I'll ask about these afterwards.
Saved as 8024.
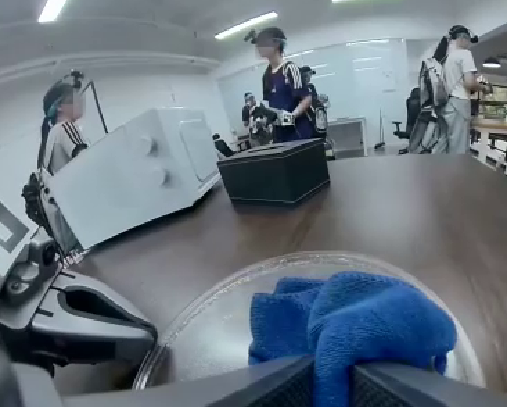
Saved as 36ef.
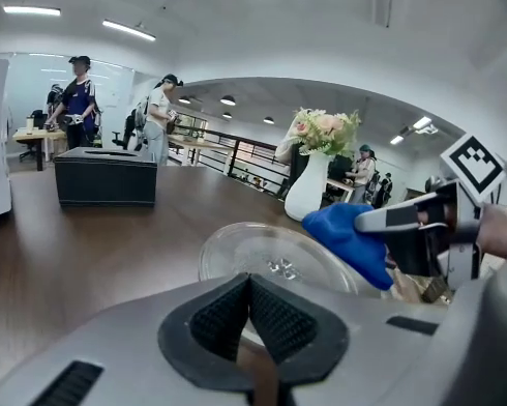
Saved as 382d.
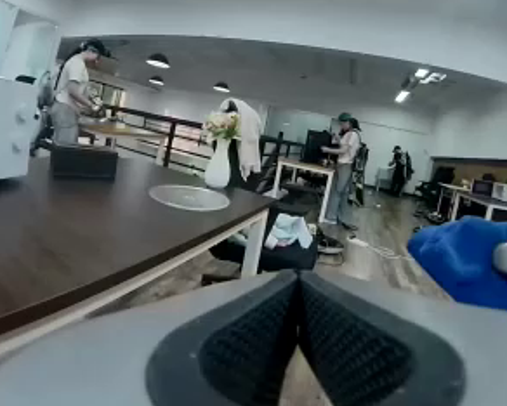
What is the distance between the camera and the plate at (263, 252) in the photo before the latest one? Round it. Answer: Its depth is about 26cm.
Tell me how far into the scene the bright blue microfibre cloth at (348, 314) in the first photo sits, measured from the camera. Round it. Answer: The depth is 8cm.
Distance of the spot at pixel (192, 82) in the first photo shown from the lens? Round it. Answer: I'd say 478cm.
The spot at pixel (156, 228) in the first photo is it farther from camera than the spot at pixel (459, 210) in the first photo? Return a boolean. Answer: true
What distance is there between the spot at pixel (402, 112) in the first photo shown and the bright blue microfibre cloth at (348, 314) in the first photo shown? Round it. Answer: ~485cm
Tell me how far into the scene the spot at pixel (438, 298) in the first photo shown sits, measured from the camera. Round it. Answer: The camera is 11cm from the spot at pixel (438, 298) in the first photo shown.
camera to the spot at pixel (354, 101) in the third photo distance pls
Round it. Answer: It's roughly 482cm from the lens.
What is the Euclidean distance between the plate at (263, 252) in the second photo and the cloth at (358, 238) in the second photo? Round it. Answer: Looks like 15cm.
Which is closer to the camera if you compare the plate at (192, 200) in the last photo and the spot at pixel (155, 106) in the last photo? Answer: The nearer one is the plate at (192, 200) in the last photo.
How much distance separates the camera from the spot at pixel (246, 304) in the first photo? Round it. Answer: Roughly 18cm from the viewpoint.
